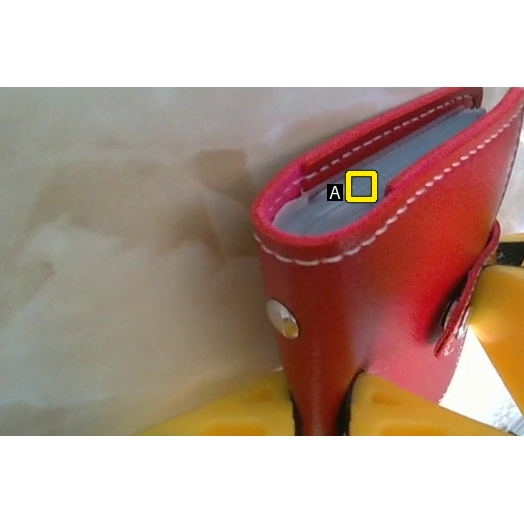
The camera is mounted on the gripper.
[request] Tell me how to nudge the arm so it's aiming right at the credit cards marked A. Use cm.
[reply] Right by 0.6 cm; up by 4.8 cm
